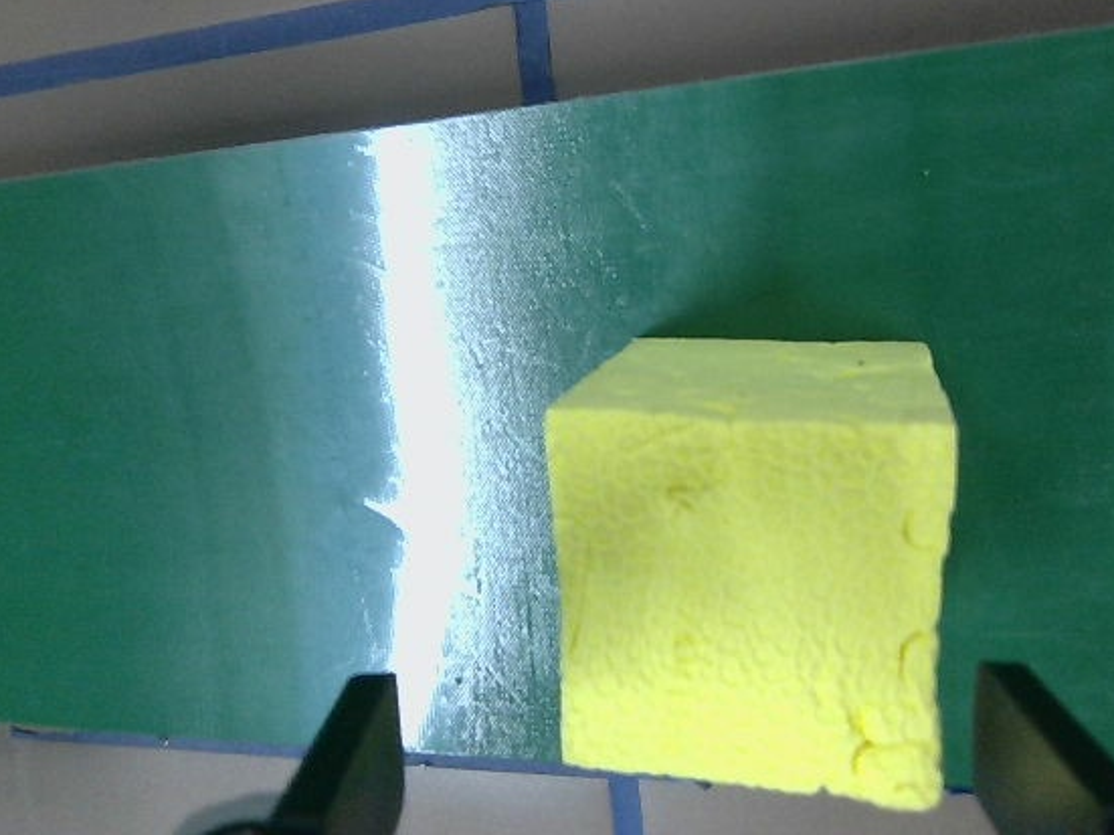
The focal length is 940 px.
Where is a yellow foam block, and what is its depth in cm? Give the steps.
Location: (753, 490)
Opposite edges: (559, 568), (939, 576)
Span in pixels = sqrt((939 - 559)^2 + (576 - 568)^2) = 380 px
Actual span: about 5.7 cm
Depth = focal length * actual span / span in pixels = 940 * 5.7 / 380 = 14.1 cm
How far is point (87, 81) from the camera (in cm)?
30.5
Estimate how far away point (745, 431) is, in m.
0.137
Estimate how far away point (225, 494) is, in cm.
22.9
